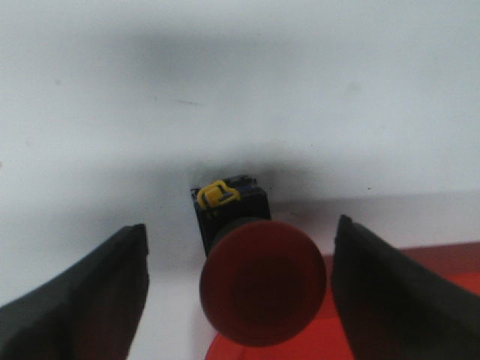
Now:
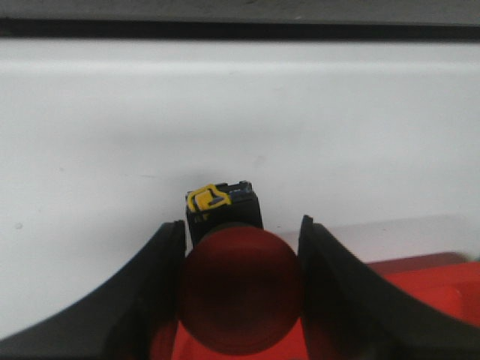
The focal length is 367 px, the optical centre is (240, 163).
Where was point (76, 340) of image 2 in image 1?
on the gripper
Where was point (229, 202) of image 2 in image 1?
moved
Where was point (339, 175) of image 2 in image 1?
[460, 120]
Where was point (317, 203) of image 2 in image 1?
[425, 158]
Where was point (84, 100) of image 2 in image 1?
out of view
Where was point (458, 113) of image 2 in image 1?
out of view
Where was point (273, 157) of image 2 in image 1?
[373, 85]
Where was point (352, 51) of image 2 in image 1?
out of view
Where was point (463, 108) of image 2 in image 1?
out of view
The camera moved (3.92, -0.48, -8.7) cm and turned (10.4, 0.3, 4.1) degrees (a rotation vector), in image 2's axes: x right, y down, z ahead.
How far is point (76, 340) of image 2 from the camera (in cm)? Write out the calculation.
Match in image 1: it moves with the camera, so can't triangulate
Depth by eye ~ 6.1 cm
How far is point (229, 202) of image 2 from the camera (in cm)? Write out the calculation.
Match in image 1: it moved, so can't triangulate
Depth by eye ~ 13.3 cm
